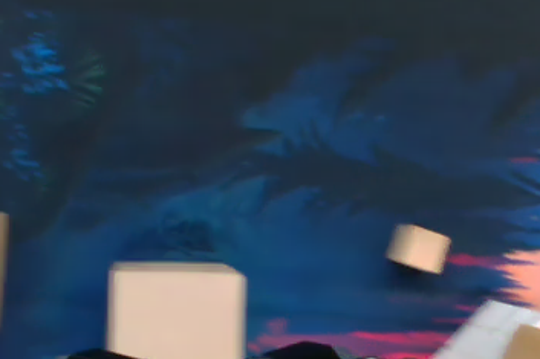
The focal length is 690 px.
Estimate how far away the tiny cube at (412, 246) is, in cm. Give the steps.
Physical size: about 2.9 cm
Edges: (393, 240), (445, 257)
Size in the image = sqrt((445 - 393)^2 + (257 - 240)^2) = 55 px
Depth = focal length * physical size / size in the image = 690 * 2.9 / 55 = 36.4 cm
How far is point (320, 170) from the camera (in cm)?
38.3
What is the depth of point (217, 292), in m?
0.314
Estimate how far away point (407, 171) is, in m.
0.387
